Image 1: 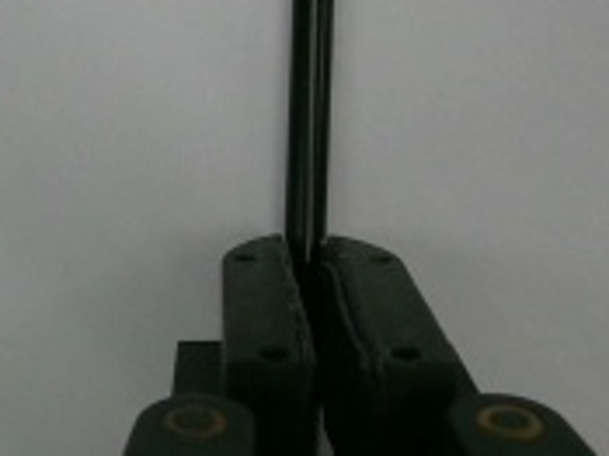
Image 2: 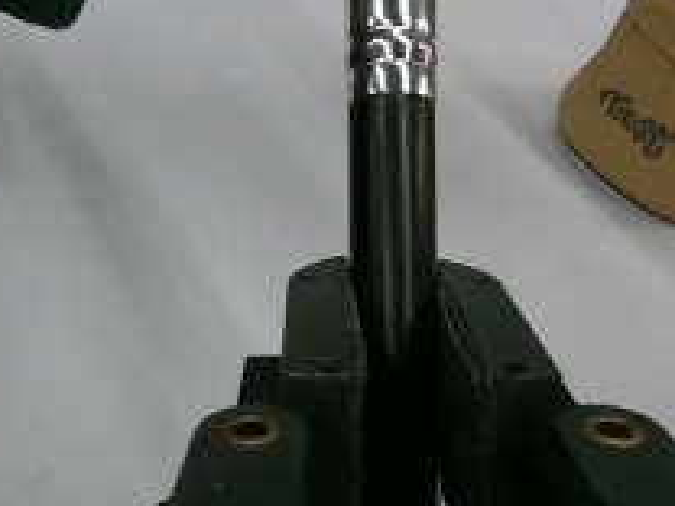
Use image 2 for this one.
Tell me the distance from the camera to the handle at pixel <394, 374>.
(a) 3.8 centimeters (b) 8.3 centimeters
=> (b) 8.3 centimeters
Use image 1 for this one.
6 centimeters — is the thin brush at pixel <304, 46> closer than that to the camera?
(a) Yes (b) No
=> (b) No
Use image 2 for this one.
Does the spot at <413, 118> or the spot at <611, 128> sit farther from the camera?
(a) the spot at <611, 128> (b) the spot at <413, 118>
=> (a) the spot at <611, 128>
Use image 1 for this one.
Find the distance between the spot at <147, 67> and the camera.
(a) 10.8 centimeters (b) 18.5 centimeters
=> (a) 10.8 centimeters
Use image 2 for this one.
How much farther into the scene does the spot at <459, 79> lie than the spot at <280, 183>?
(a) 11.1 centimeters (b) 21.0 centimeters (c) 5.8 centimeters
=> (c) 5.8 centimeters
